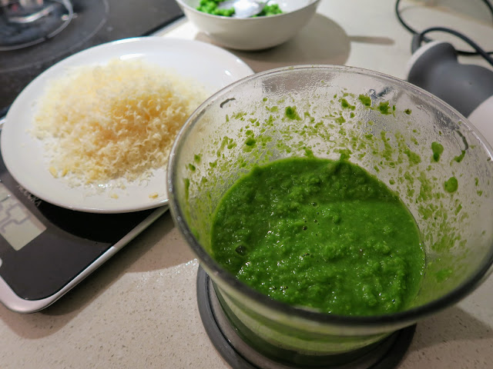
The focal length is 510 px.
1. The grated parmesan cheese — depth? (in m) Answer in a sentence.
It's roughly 0.415 metres from the lens.
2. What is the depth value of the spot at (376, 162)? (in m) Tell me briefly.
Roughly 0.384 metres from the viewpoint.
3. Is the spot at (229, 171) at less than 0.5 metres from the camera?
yes
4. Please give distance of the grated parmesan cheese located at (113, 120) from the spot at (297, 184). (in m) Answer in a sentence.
It's about 0.161 metres.
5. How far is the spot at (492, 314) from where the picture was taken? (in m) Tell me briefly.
About 0.346 metres from the camera.
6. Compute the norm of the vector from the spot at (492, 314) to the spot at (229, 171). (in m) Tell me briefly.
Approximately 0.207 metres.
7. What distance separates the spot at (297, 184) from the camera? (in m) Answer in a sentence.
Its depth is about 0.371 metres.
